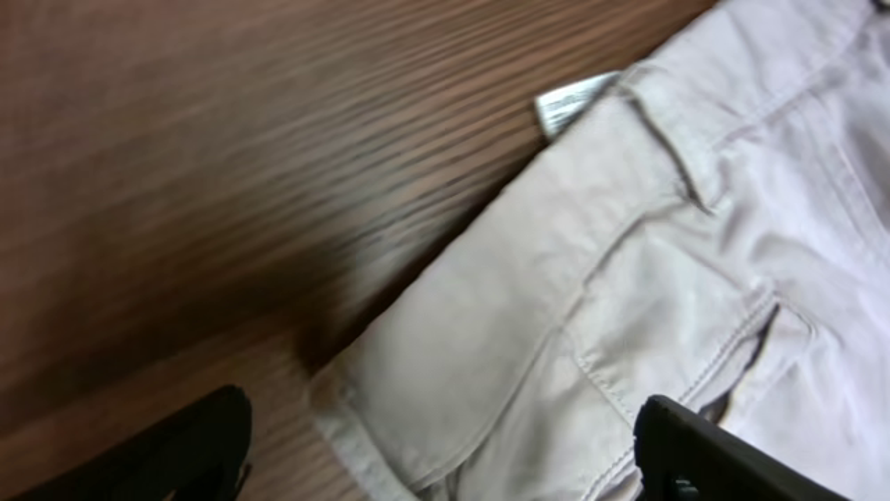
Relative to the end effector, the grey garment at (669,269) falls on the right.
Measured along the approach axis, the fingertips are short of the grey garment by 62 mm.
